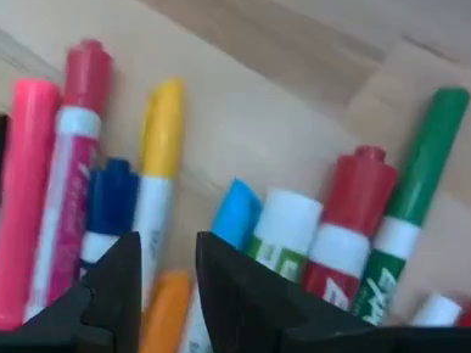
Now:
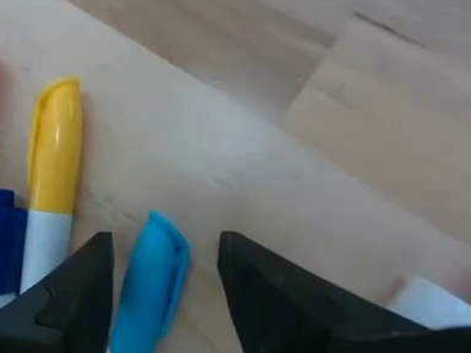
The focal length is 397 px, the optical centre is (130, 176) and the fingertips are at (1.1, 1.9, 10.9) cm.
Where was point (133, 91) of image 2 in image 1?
[222, 92]
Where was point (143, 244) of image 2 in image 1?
[227, 205]
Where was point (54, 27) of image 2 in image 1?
[161, 40]
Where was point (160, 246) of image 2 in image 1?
[242, 205]
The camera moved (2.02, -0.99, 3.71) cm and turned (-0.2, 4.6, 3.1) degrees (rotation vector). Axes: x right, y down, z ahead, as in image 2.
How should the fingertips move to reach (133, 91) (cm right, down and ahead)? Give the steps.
Same point in image 1: (222, 92)
Lens distortion: small
Without the rotation = (222, 92) rotated by (0.2, -4.6, -3.1) degrees = (184, 88)
Shift in x = 184 − 133 = 51 px
Pixels from centre = 184 − 130 = 54 px
Depth = (focal length × move right − pixels from centre × move ahead) / shift = (397 × 2.02 − 54 × 3.71) / 51 = (801.94 − 200.34) / 51 = 601.6 / 51 = 11.8 cm
Right of the camera = (x − centre x) × depth / focal length = (133 − 130) × 11.8 / 397 = 0.1 cm
Down from the camera = (y − centre y) × depth / focal length = (91 − 176) × 11.8 / 397 = -2.5 cm
From the fingertips = (right, down, depth) − fingertips = (0.1, -2.5, 11.8) − (1.1, 1.9, 10.9) = (-1.0, -4.4, 0.9) cm
Between the fingers? no
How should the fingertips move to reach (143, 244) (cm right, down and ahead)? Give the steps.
Same point in image 1: (227, 205)
Lens distortion: small
Without the rotation = (227, 205) rotated by (0.2, -4.6, -3.1) degrees = (195, 199)
Shift in x = 195 − 143 = 52 px
Pixels from centre = 195 − 130 = 65 px
Depth = (focal length × move right − pixels from centre × move ahead) / shift = (397 × 2.02 − 65 × 3.71) / 52 = (801.94 − 241.15) / 52 = 560.79 / 52 = 10.8 cm
Right of the camera = (x − centre x) × depth / focal length = (143 − 130) × 10.8 / 397 = 0.4 cm
Down from the camera = (y − centre y) × depth / focal length = (244 − 176) × 10.8 / 397 = 1.8 cm
From the fingertips = (right, down, depth) − fingertips = (0.4, 1.8, 10.8) − (1.1, 1.9, 10.9) = (-0.7, -0.1, -0.1) cm
Between the fingers? yes
